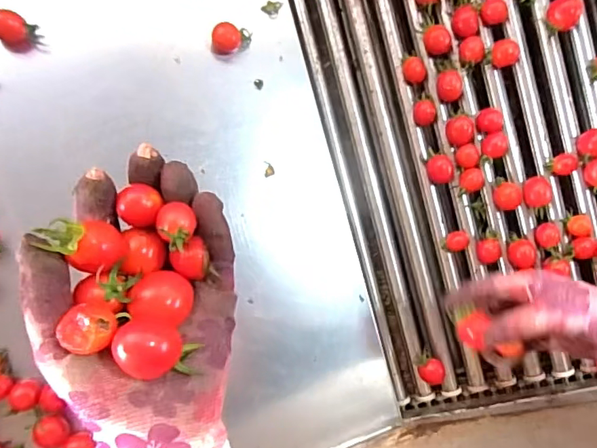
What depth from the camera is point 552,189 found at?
0.506 metres

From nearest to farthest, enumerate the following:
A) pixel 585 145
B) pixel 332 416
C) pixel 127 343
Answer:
pixel 127 343, pixel 585 145, pixel 332 416

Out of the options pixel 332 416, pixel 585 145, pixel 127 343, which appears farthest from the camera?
pixel 332 416

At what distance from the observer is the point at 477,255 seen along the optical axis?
1.767 ft

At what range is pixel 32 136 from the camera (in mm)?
506

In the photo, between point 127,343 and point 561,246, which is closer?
point 127,343

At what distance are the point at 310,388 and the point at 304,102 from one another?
312 millimetres

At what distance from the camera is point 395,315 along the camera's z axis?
581 mm

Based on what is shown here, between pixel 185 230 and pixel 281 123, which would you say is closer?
pixel 185 230

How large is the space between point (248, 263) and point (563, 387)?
1.233ft

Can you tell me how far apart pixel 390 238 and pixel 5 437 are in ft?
1.396

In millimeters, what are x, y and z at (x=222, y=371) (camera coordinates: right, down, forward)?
(-40, 81, 274)

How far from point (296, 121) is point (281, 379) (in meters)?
0.278

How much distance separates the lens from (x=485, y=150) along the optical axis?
51.7 centimetres

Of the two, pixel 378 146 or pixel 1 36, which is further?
pixel 378 146

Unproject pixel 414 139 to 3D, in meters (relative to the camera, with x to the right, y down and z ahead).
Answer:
(0.132, -0.095, 0.554)

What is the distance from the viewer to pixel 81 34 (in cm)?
51.5

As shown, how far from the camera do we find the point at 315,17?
1.923 feet

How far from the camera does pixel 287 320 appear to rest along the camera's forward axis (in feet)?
1.755

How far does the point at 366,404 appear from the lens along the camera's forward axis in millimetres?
544

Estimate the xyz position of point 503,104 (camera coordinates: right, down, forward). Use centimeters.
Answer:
(22.5, -13.0, 52.6)

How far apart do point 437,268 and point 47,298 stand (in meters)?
0.419

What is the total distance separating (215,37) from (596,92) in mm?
395
